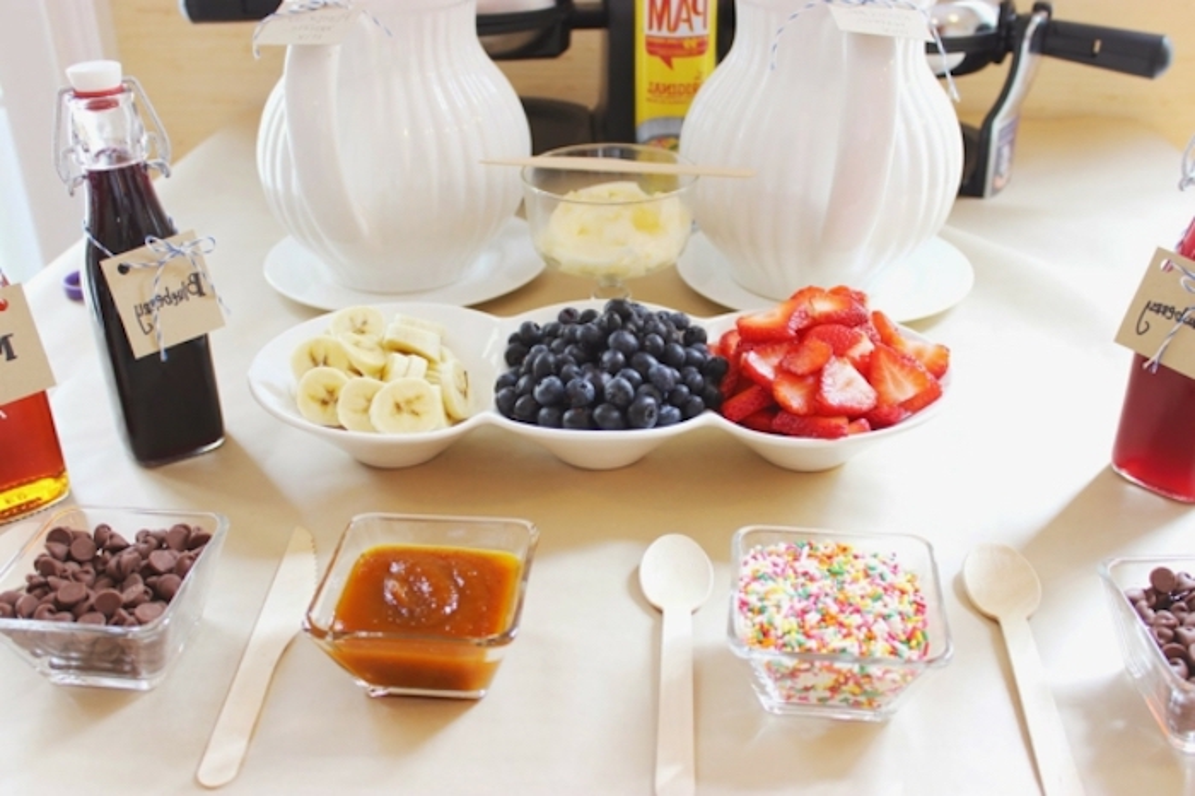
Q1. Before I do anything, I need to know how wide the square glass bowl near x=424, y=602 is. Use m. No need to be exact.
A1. 0.10

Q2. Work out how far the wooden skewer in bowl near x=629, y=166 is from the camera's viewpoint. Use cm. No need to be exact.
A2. 92

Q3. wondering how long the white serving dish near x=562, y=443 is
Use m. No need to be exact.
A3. 0.34

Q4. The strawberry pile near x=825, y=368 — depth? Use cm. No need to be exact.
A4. 79

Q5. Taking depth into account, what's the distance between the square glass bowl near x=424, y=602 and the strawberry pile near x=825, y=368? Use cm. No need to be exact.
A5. 23

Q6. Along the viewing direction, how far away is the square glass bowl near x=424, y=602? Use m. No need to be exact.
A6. 0.70

